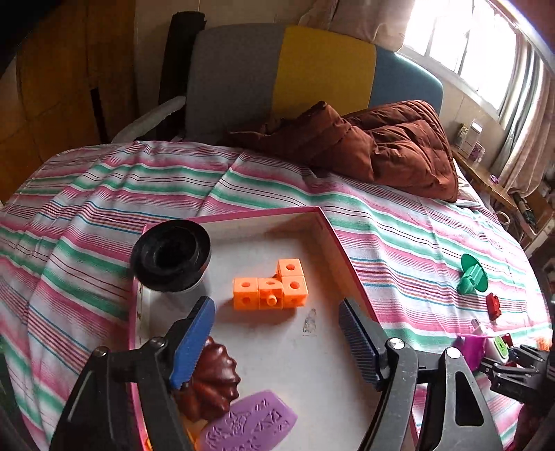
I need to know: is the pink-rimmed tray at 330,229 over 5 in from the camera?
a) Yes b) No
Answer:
a
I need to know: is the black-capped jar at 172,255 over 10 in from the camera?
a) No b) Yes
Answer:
a
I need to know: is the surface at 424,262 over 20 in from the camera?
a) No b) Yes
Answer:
a
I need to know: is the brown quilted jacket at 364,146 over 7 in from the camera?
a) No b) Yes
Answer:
b
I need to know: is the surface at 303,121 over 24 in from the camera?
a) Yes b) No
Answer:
b
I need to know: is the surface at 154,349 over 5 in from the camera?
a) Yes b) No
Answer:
b
